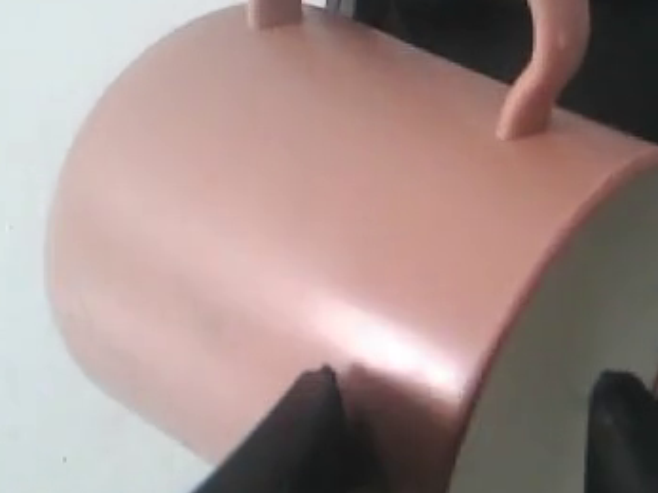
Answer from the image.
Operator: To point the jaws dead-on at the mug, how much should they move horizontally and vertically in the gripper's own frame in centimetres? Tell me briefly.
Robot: 2.4 cm left and 2.7 cm up.
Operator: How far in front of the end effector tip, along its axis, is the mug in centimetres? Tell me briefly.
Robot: 1.7 cm.
